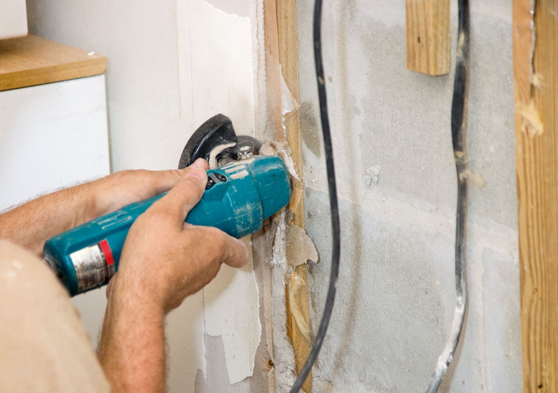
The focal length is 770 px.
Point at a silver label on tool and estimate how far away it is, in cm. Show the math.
Position in the image: (90, 267)
Opposite edges: (88, 247), (92, 287)
Apparent size = sqrt((92 - 88)**2 + (287 - 247)**2) = 40 px
Actual size ~ 3.8 cm
Depth = focal length * actual size / apparent size = 770 * 3.8 / 40 = 73.2 cm
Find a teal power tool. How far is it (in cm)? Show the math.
Position in the image: (217, 206)
Opposite edges: (53, 269), (280, 159)
Apparent size = sqrt((280 - 53)**2 + (269 - 159)**2) = 252 px
Actual size ~ 26.4 cm
Depth = focal length * actual size / apparent size = 770 * 26.4 / 252 = 80.7 cm
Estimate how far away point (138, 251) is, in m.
0.725
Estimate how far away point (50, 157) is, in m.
1.077
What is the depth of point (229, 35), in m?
0.877
